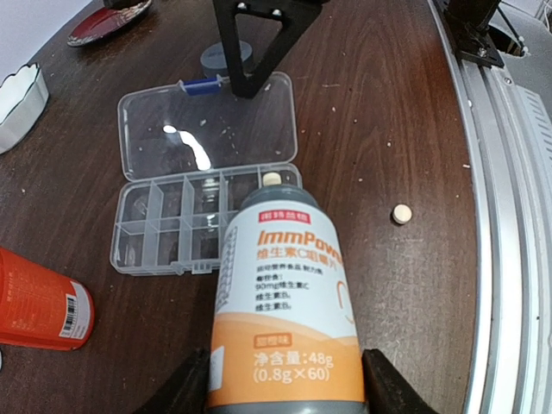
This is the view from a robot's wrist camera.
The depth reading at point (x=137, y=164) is 20 cm.
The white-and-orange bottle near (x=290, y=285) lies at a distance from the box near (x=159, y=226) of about 13 cm.
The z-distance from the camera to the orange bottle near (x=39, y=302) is 11 cm.
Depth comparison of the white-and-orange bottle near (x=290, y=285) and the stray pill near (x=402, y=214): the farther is the stray pill.
